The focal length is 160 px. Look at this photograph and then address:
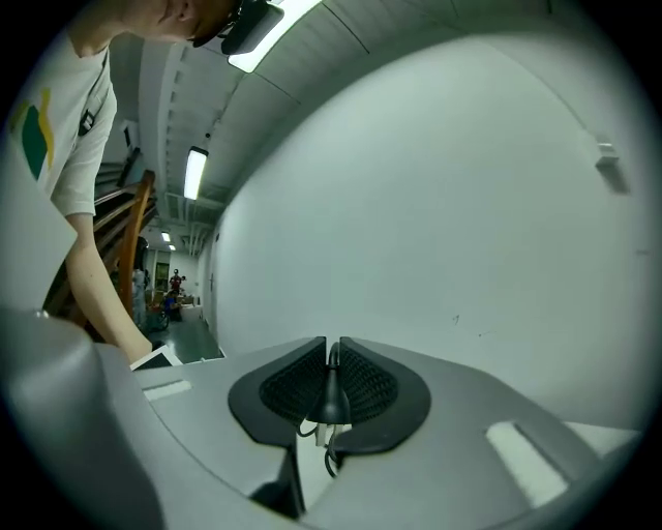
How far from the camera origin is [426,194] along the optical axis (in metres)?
0.37

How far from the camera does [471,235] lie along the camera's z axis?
11.44 inches

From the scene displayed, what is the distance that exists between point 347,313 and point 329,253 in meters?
0.22

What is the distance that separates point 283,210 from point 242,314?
34.85 inches

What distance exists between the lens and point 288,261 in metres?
0.75

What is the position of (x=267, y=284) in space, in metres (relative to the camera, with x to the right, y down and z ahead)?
(-0.386, 0.128, 0.866)

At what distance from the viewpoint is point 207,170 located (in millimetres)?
1781

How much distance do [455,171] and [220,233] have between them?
111.27 inches

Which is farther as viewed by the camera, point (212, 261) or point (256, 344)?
point (212, 261)

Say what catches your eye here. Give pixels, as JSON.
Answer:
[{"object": "black plug", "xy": [331, 392]}]

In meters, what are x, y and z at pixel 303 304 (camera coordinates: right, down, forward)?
(-0.125, 0.179, 0.635)

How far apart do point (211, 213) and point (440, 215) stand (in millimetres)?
4146

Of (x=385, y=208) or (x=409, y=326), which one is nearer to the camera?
(x=409, y=326)

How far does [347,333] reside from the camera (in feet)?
1.57

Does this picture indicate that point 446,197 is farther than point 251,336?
No

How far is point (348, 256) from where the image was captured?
0.52 metres

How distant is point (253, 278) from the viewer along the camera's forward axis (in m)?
1.01

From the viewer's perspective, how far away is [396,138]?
1.419 feet
